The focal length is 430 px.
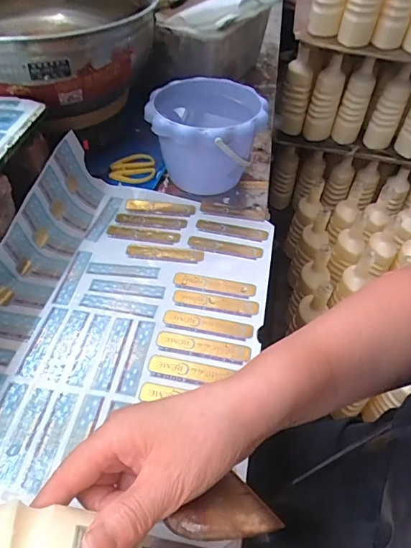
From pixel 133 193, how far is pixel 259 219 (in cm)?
17.4

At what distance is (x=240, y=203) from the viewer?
58.8cm

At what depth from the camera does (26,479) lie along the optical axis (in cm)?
33.8

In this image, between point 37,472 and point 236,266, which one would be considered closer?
point 37,472

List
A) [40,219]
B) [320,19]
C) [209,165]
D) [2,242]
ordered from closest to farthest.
1. [2,242]
2. [40,219]
3. [209,165]
4. [320,19]

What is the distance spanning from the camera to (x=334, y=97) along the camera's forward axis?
46.34 inches

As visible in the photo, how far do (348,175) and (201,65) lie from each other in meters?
0.824

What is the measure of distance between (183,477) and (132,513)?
31 mm

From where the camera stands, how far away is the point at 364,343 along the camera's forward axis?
0.303m

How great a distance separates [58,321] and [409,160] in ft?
3.793

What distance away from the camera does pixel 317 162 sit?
4.393ft

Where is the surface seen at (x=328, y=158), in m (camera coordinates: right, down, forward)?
(0.374, -0.352, 1.305)

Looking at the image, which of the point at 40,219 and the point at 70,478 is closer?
the point at 70,478

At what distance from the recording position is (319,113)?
3.971 feet

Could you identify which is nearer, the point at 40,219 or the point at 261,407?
the point at 261,407

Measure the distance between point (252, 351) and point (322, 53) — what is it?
3.034ft

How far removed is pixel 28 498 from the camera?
0.329 metres

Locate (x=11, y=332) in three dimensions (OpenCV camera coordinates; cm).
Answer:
(-19.5, 5.9, 42.8)

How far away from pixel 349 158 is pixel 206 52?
744 millimetres

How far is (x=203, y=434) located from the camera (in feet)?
0.781

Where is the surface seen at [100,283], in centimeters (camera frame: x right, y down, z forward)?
(-11.7, 1.1, 47.9)

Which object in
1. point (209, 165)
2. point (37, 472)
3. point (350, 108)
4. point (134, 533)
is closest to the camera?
point (134, 533)

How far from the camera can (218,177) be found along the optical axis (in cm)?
56.3
